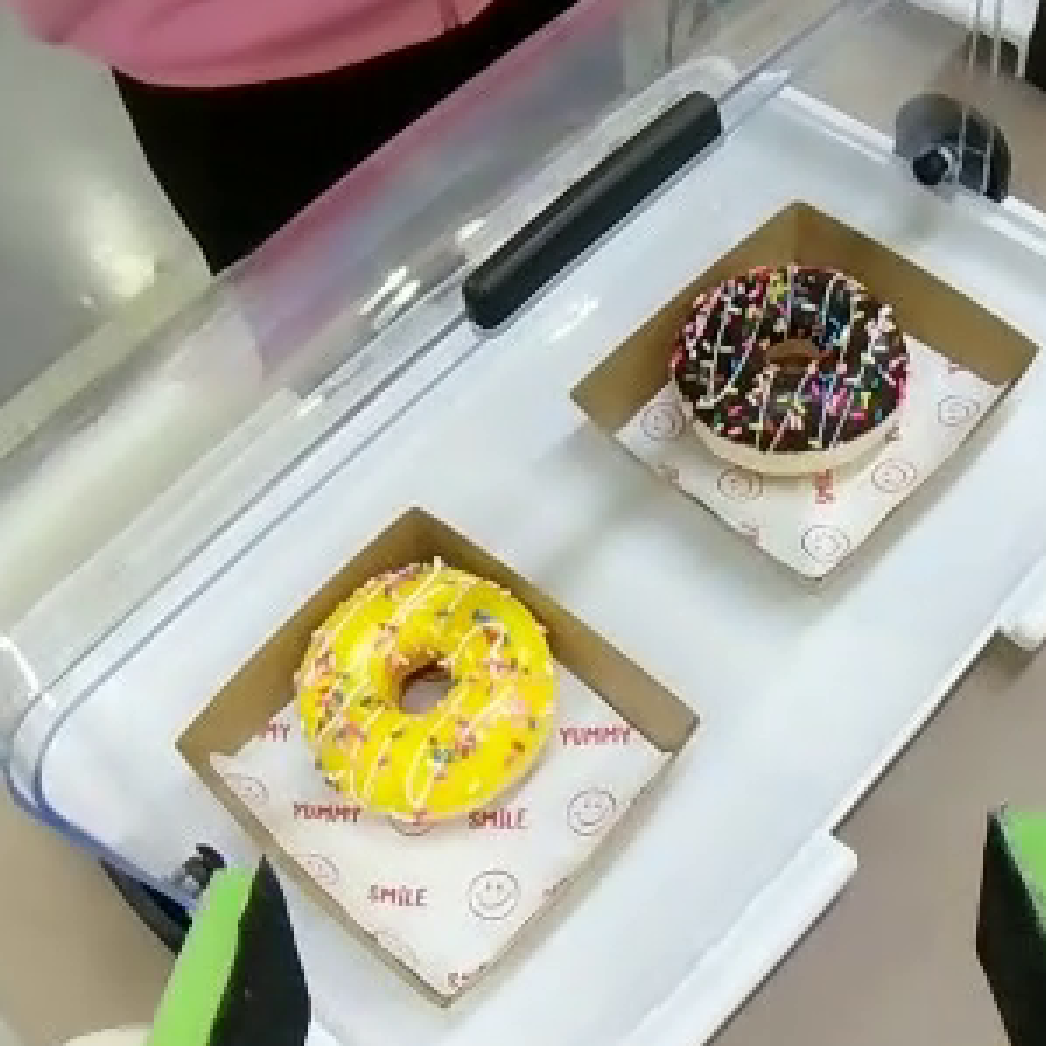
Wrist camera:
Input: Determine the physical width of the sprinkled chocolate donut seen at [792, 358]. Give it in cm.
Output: That'd be about 9.2 centimeters.
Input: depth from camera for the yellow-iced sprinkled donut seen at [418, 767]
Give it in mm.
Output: Estimated at 421 millimeters.
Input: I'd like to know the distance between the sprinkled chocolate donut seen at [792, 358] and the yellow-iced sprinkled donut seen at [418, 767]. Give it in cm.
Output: I'd say 21.0 centimeters.
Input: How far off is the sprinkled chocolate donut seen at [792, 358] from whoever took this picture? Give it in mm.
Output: The sprinkled chocolate donut seen at [792, 358] sits about 487 millimeters away.
